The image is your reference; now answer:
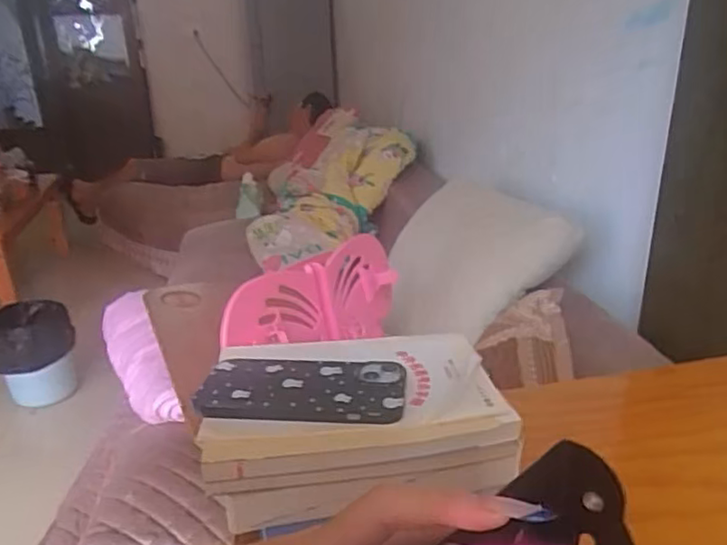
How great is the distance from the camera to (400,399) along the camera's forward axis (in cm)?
42.7

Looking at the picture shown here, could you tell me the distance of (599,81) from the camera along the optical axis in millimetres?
1205

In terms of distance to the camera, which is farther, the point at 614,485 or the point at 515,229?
the point at 515,229

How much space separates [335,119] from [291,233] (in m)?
0.956

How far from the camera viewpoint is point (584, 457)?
231 millimetres

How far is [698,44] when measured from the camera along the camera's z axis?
90.2cm

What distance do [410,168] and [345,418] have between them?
1.807m

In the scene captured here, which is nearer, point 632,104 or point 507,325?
point 507,325

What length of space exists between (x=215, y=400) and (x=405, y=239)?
92.2 cm

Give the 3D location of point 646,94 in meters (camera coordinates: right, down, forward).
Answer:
(0.527, -0.332, 1.156)

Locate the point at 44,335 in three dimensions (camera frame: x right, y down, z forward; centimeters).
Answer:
(-100.5, 20.0, 199.2)

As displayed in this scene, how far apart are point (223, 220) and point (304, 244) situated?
777 mm

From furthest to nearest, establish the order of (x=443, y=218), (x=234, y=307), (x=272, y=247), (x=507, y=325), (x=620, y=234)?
(x=272, y=247), (x=620, y=234), (x=443, y=218), (x=507, y=325), (x=234, y=307)

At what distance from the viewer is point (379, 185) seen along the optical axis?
2.189 m

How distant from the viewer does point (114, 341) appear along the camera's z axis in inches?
50.36

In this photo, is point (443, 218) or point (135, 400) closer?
point (135, 400)

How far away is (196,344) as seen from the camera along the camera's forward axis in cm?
116.2

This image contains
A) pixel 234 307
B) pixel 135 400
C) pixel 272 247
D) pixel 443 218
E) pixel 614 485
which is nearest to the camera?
pixel 614 485

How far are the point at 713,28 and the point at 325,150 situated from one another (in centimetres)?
185.9

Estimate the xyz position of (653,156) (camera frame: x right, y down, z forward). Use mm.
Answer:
(596, -238, 1269)

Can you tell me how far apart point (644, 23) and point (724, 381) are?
0.663 meters

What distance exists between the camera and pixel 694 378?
62.2 cm

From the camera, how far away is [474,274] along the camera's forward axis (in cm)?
119.6
